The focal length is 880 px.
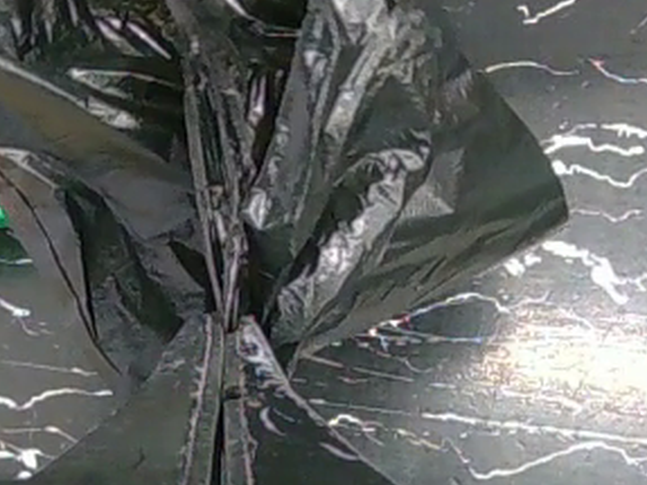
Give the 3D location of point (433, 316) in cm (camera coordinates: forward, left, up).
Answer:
(44.1, -5.3, -3.6)

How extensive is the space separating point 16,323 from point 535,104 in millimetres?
300

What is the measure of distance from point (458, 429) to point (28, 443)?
0.225 m

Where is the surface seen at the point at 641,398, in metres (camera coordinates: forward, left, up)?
(0.421, -0.145, -0.071)

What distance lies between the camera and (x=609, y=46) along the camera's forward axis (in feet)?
1.500

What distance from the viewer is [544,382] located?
428mm

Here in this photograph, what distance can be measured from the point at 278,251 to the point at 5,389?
1.215 ft

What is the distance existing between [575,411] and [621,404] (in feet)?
0.066

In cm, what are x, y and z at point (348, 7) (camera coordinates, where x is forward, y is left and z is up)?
(16.0, -0.4, 4.3)

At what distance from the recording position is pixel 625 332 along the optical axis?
1.404 feet

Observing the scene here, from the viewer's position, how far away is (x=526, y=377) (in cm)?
43.0

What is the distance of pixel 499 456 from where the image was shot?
424mm

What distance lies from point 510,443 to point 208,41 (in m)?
0.317

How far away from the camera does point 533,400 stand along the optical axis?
0.427 meters

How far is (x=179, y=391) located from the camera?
0.344 ft

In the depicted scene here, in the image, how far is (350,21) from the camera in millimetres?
160

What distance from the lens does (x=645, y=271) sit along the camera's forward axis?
432mm
